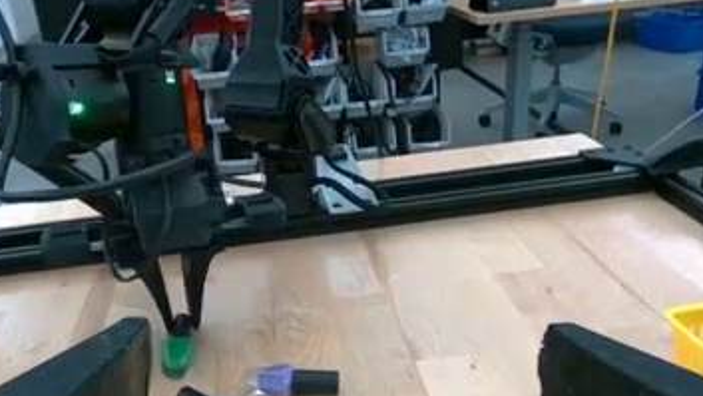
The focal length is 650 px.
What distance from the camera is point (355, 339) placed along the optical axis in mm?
478

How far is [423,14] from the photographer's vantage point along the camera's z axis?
2154mm

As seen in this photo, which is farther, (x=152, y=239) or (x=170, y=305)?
(x=170, y=305)

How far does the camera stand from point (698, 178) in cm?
69.2

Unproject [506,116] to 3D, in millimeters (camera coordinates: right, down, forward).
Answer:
(627, -331, 2752)

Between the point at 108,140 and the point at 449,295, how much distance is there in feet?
0.950

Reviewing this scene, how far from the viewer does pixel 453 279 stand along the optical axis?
54.8 cm

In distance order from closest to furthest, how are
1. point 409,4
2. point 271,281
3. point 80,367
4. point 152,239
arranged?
point 80,367, point 152,239, point 271,281, point 409,4

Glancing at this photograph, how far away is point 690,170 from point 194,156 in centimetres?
51.7

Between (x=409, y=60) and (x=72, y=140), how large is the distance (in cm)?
193.7

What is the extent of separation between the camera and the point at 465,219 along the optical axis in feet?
2.119

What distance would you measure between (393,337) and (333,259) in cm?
12.8

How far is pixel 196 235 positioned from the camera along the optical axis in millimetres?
423

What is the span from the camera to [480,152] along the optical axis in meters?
0.794

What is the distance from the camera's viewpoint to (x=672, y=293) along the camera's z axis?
51.8 centimetres

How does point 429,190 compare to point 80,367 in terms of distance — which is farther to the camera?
point 429,190

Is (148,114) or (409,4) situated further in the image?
(409,4)

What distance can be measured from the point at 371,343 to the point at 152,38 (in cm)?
26.4

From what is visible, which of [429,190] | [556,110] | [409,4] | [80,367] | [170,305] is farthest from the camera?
[556,110]

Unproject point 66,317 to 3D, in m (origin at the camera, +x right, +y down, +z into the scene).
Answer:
(-0.243, 0.102, 0.517)

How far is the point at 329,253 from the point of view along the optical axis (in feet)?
1.956

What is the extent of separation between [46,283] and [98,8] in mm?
278

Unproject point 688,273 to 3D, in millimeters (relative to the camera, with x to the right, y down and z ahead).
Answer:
(268, 62, 544)
